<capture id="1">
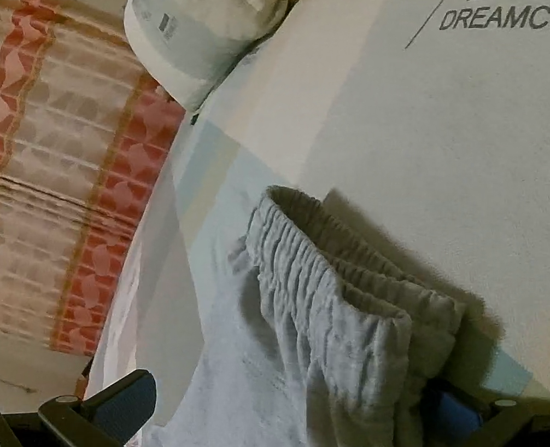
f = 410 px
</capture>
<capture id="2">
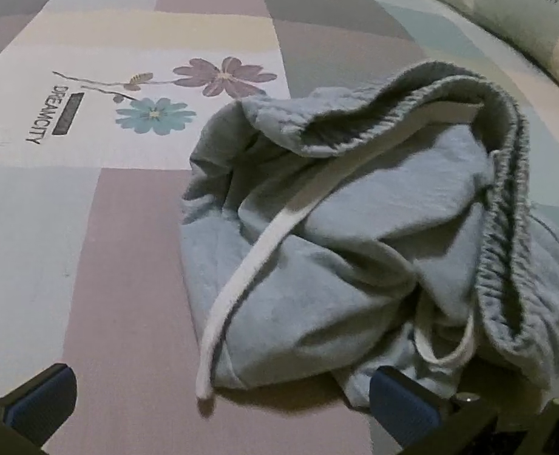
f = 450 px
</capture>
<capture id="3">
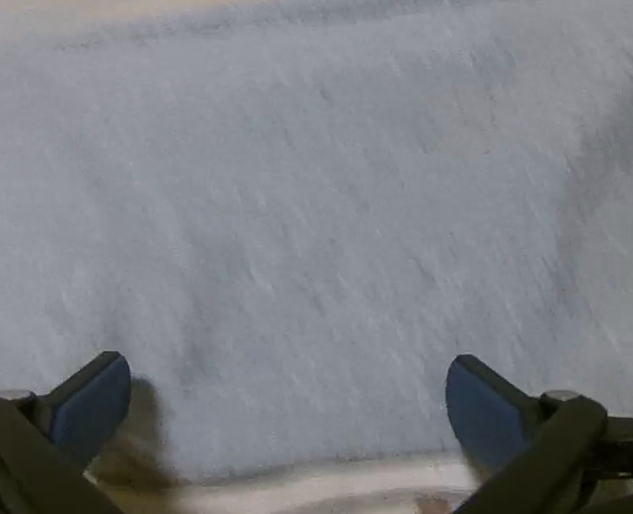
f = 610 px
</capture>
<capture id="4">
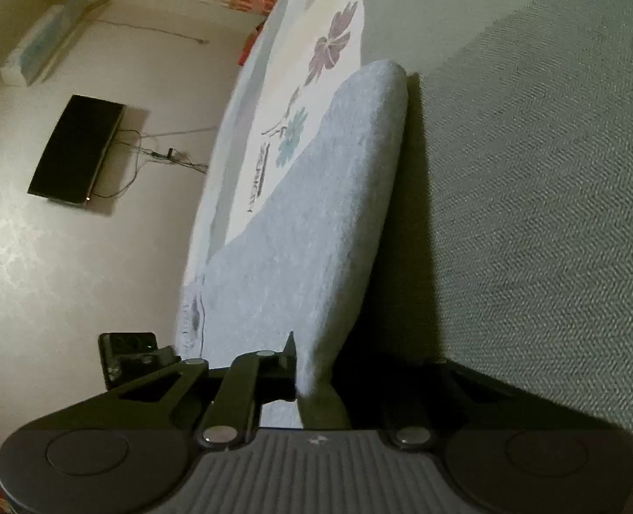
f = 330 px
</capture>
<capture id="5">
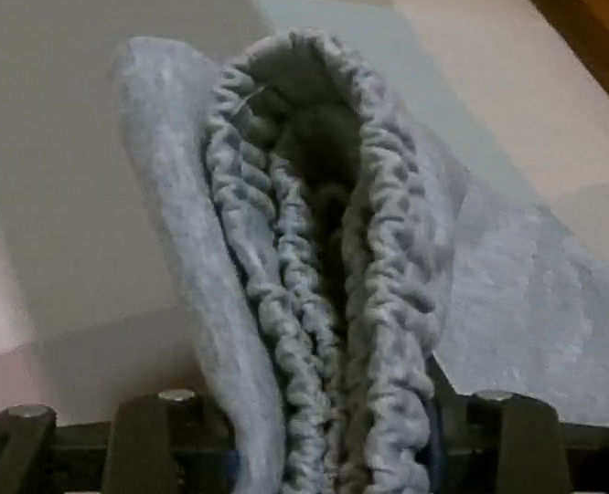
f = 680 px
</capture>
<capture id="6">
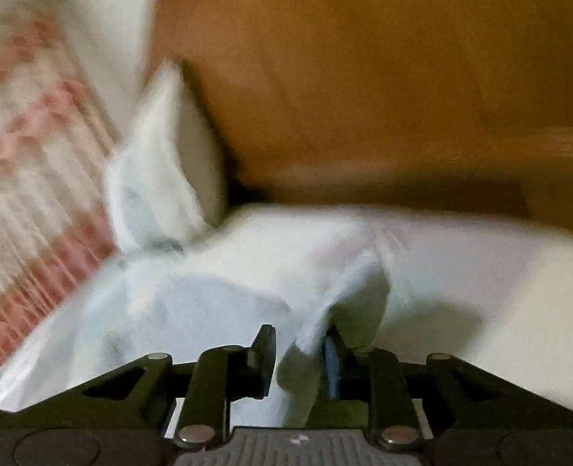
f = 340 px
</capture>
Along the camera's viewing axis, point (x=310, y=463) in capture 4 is 48 millimeters out.
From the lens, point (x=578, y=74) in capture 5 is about 735 millimeters away.
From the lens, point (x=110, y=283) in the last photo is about 911 millimeters away.
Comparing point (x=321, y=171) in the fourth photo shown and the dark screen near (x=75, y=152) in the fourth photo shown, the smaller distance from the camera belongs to point (x=321, y=171) in the fourth photo shown.
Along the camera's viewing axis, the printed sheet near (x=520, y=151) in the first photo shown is 132 millimeters out.
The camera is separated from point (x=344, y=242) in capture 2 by 215 millimeters.
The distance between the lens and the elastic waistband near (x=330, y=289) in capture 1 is 131 millimeters.
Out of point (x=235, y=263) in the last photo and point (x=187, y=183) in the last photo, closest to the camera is point (x=235, y=263) in the last photo.
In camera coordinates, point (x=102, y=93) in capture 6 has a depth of 2156 millimeters.
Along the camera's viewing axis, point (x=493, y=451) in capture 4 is 45 millimeters out.
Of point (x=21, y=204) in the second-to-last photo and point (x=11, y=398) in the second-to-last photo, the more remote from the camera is point (x=21, y=204) in the second-to-last photo.
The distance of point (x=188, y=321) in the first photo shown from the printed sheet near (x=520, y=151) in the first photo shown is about 386 millimeters.
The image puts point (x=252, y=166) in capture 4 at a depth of 440 millimeters.
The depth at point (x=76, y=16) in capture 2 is 546 millimeters.
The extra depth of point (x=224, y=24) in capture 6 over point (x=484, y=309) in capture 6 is 299 millimeters.
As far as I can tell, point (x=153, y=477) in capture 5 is 83 millimeters from the camera.
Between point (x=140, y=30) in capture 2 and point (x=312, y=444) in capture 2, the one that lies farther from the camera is point (x=140, y=30) in capture 2.
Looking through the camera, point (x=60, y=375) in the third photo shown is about 157 millimeters away.
